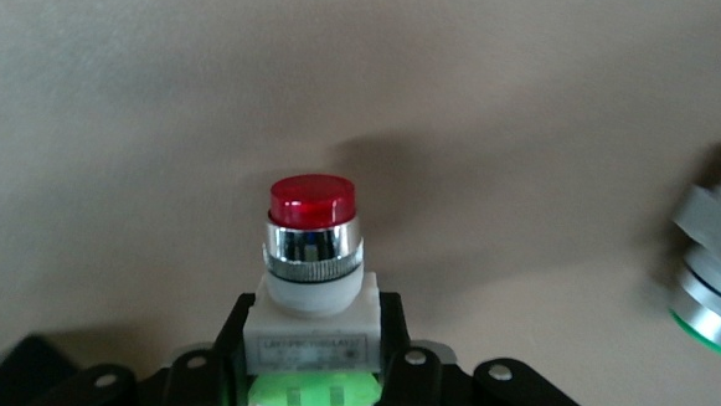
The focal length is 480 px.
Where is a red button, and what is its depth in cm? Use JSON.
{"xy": [309, 201], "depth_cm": 12.9}
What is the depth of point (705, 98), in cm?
14.1
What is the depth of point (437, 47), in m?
0.138
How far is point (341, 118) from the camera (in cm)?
14.7
